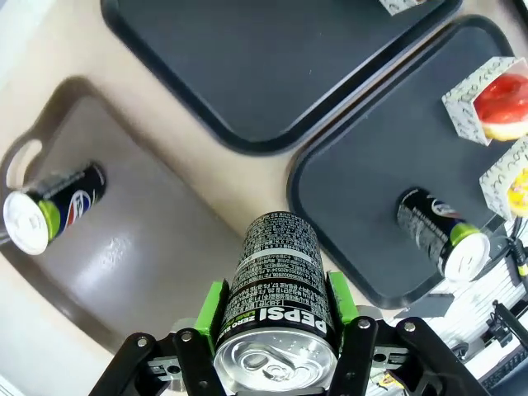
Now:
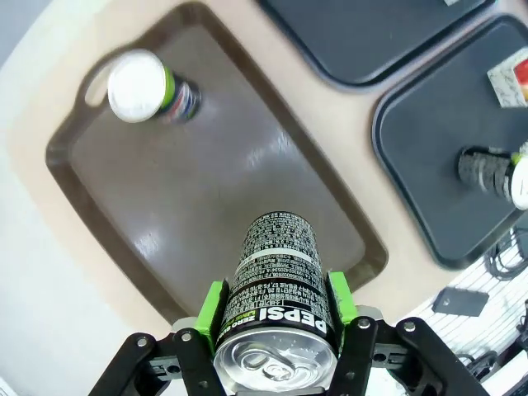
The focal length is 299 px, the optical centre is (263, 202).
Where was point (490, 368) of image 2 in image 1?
[462, 357]
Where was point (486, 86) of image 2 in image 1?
[440, 113]
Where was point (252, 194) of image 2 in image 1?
[174, 262]
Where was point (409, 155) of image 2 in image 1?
[337, 210]
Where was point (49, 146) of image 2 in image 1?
out of view
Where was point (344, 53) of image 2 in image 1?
[250, 105]
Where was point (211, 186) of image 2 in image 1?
[135, 257]
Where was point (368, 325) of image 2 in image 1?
on the gripper
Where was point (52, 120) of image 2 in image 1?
out of view
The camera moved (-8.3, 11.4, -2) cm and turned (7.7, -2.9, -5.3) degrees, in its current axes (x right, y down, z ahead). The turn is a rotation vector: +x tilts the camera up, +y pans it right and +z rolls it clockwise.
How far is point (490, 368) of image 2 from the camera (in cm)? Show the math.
In image 1: (462, 357)
Lens distortion: too large to triangulate
Depth by eye ~ 56.5 cm
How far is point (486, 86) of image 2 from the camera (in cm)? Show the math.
In image 1: (440, 113)
Lens distortion: too large to triangulate
Depth by eye ~ 29.6 cm
